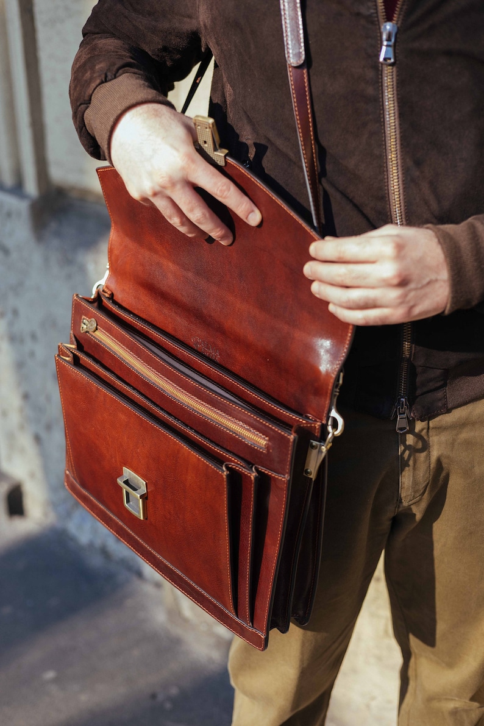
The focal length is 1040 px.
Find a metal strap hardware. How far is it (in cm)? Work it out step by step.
Position in the image: (323, 445)
Opposite edges: (306, 475), (339, 414)
Span in the image = sqrt((339 - 306)**2 + (475 - 414)**2) = 69 px
Real span ~ 6.5 cm
Distance = focal length * real span / span in the image = 1040 * 6.5 / 69 = 98.0 cm
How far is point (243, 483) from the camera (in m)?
0.99
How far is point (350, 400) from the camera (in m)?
1.06
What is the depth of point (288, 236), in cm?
95.0
